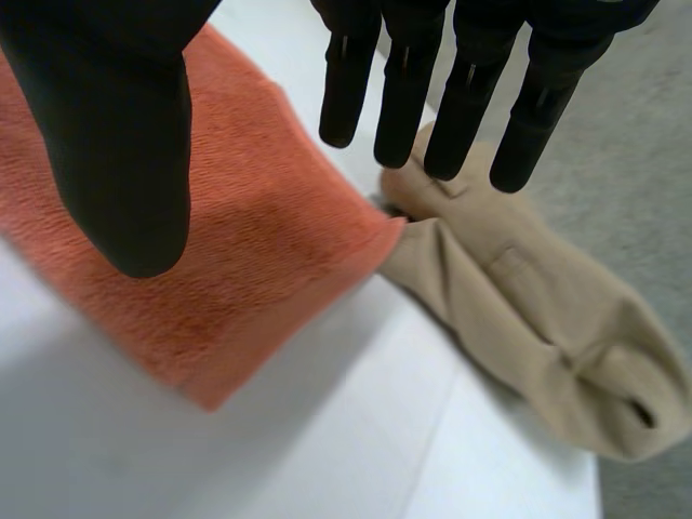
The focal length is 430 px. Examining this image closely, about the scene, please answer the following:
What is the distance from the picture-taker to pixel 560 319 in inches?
9.07

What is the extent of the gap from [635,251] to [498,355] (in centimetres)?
49.2

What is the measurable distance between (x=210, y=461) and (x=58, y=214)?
0.335 ft

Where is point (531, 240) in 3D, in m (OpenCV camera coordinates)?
(0.105, -0.009, 0.235)

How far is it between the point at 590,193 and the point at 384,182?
0.445 meters

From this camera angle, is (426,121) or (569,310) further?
(426,121)

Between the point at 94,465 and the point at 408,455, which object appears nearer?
the point at 94,465

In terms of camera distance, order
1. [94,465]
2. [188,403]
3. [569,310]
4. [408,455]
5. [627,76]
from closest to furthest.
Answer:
[94,465] < [188,403] < [408,455] < [569,310] < [627,76]

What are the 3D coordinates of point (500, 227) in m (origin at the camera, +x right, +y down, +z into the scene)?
(0.090, -0.016, 0.243)

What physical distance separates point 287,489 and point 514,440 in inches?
6.18

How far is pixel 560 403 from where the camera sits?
0.235m

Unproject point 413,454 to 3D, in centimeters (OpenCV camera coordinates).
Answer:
(3.2, 9.0, 19.2)

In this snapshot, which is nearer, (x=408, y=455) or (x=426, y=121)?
(x=408, y=455)

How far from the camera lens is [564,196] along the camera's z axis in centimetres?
61.6

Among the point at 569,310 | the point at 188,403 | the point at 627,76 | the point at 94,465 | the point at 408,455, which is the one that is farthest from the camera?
the point at 627,76

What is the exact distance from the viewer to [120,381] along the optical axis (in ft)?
0.444

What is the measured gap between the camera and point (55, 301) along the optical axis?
0.452 feet

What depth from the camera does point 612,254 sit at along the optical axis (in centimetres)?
61.4

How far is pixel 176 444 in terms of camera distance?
0.440ft

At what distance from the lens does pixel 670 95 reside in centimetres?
52.5

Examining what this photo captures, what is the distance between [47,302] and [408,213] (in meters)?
0.219

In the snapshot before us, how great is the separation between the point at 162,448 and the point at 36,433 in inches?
1.34

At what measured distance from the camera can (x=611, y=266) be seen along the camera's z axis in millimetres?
621
